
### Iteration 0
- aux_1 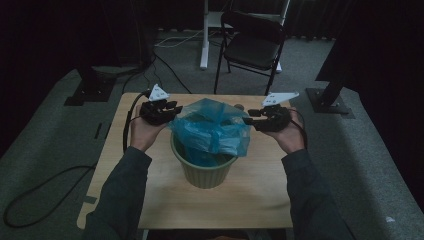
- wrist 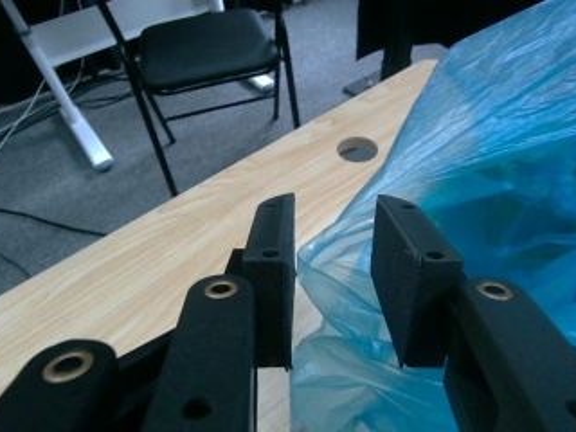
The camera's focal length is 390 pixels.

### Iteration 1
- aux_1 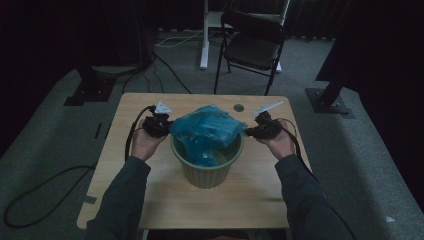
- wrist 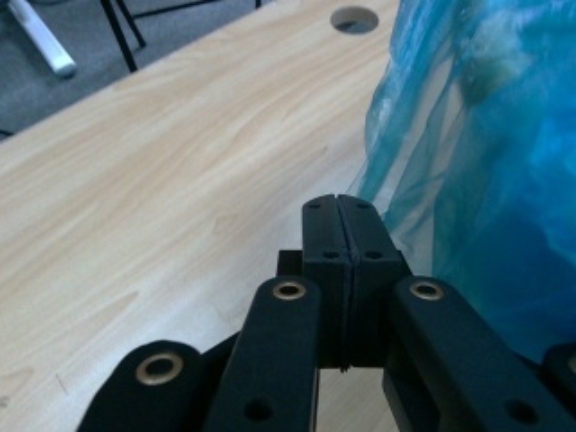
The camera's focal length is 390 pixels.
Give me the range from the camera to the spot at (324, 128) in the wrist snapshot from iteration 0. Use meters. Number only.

0.52

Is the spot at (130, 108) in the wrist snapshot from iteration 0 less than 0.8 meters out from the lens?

No

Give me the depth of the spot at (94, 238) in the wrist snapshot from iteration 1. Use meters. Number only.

0.28

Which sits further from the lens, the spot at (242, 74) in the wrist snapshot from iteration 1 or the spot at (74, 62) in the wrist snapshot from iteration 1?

spot at (74, 62) in the wrist snapshot from iteration 1

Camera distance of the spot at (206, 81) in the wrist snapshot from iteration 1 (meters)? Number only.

0.36

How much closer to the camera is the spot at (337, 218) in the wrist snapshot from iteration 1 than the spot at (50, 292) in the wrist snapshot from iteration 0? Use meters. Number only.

0.27

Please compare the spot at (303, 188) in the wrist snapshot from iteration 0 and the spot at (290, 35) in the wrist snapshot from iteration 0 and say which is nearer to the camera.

spot at (303, 188) in the wrist snapshot from iteration 0

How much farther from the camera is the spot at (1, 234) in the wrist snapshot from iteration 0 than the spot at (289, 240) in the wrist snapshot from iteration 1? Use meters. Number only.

1.01

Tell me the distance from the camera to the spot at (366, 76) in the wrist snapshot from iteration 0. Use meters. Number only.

1.73

